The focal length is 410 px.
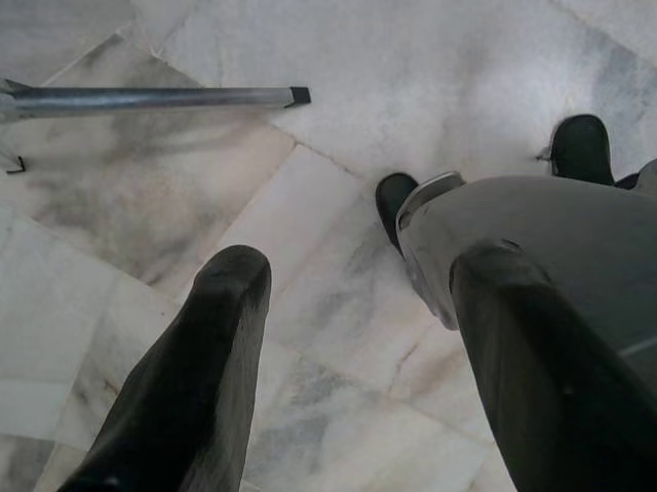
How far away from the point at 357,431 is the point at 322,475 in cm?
10.5

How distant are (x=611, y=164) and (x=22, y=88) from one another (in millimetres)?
674

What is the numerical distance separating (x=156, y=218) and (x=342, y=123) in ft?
1.001

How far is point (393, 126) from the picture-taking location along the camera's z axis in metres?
0.568

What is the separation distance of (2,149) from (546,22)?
773 mm

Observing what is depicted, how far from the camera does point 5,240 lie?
2.050ft

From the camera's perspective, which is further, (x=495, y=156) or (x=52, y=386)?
(x=52, y=386)

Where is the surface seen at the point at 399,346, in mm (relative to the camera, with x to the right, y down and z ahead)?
(105, 149, 632)

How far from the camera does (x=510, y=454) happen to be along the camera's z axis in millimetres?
78

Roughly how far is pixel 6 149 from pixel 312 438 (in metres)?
0.640

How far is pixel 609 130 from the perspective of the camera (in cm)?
55.7

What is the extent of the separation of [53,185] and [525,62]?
688mm

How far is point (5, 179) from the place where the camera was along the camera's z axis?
604 mm

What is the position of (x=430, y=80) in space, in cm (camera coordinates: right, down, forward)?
(13.4, -22.9, 55.3)

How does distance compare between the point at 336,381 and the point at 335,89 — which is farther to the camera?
the point at 336,381

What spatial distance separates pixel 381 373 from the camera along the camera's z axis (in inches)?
25.31

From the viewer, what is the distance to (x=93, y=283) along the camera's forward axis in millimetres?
634

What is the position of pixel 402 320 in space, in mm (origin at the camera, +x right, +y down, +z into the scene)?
(108, 107, 623)

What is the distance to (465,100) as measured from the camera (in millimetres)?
558

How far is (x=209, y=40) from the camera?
0.549 m

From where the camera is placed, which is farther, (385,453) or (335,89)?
(385,453)
